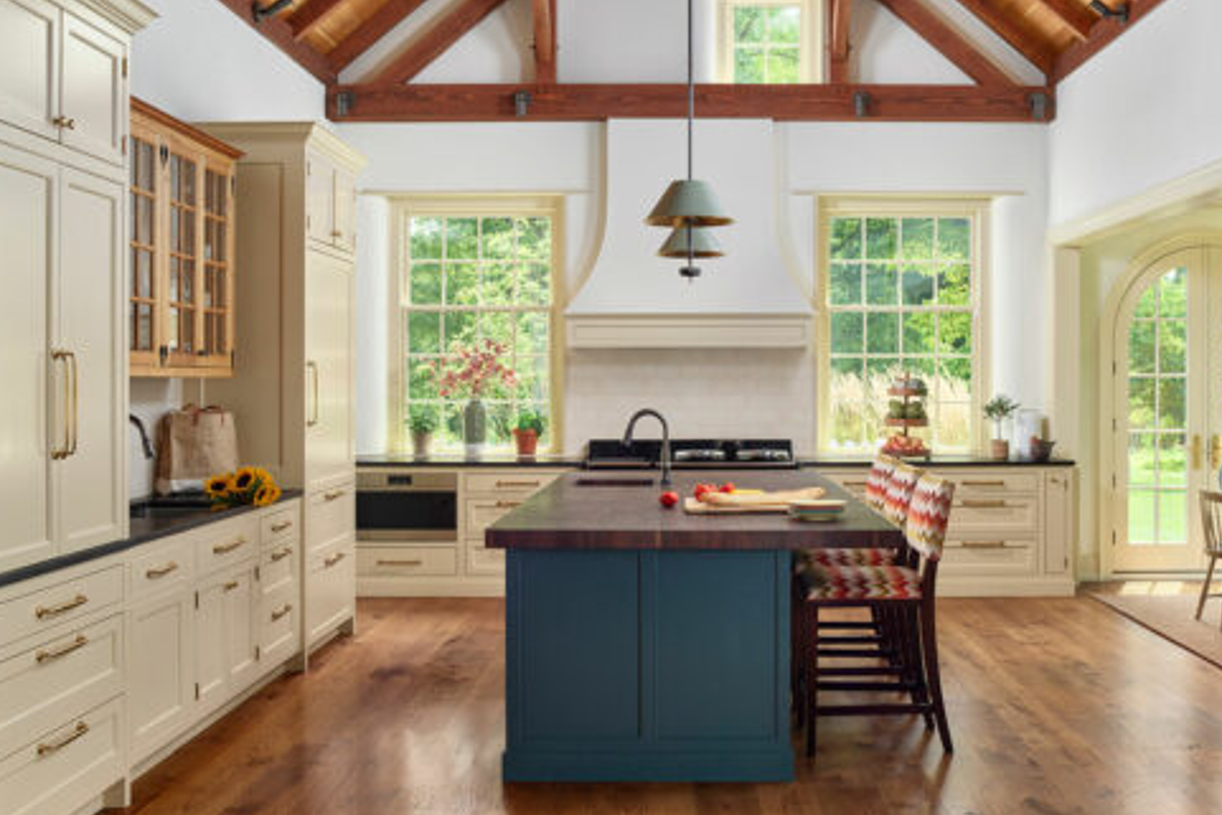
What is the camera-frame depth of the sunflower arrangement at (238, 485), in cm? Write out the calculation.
Opposite edges: (204, 491), (281, 489)
True size across the line of sight ≈ 31.2 cm
Size in pixels = √((281 − 204)² + (491 − 489)²) = 77 px
Focal length ≈ 1430 px
Distance from the camera = focal length × true size ÷ size in pixels = 1430 × 31.2 ÷ 77 = 579.4 cm
